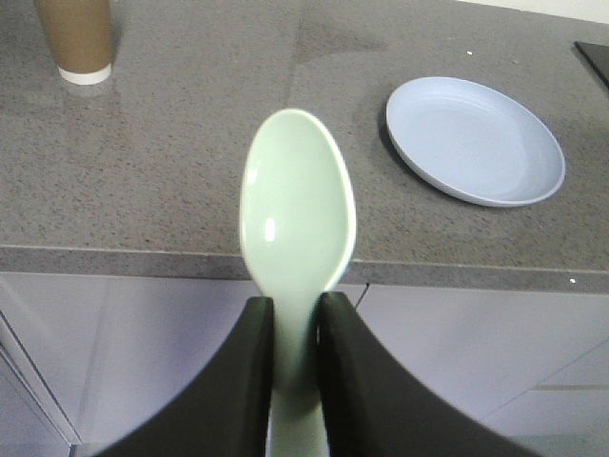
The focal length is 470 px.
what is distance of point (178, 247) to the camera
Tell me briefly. Roughly 17.3 inches from the viewpoint.
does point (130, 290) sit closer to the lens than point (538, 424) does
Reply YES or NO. YES
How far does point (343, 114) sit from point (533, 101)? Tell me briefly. ~12.3 inches
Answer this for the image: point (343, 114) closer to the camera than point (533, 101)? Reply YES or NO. YES
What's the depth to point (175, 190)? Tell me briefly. It's 18.9 inches away.
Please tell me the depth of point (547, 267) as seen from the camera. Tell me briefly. Maybe 19.8 inches.
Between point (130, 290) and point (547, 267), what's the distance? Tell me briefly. Just about 17.3 inches.
